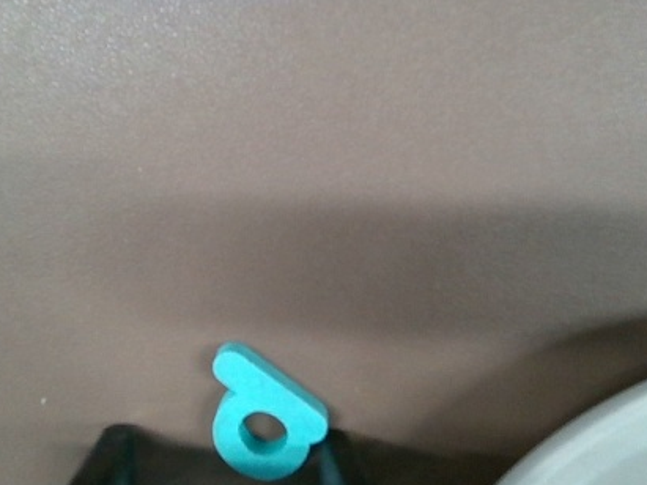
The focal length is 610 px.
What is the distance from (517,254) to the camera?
0.481ft

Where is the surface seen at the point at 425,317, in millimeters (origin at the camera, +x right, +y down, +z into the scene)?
(24, 18, 148)

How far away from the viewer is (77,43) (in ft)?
0.447

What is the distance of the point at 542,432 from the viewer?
15.2 cm

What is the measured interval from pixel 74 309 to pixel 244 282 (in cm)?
4.3

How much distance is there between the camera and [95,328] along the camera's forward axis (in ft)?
0.481

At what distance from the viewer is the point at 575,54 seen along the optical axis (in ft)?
0.461

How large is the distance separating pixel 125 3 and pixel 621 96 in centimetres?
11.4

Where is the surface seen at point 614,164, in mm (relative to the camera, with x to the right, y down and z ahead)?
(66, -18, 144)

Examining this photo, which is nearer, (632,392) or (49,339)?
(632,392)

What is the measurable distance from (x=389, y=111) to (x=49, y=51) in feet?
0.263

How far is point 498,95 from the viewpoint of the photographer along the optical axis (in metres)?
0.141

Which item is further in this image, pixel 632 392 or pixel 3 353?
pixel 3 353

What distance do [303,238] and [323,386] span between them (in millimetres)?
37

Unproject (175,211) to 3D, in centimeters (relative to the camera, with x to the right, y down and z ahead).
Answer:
(-3.5, -0.7, 14.3)

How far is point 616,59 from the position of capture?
141mm

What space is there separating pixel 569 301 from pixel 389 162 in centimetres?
5.3

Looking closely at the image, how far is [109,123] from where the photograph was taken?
0.139 m

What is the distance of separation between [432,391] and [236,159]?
73 millimetres

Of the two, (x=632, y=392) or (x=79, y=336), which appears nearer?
(x=632, y=392)

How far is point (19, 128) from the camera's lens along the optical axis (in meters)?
0.139
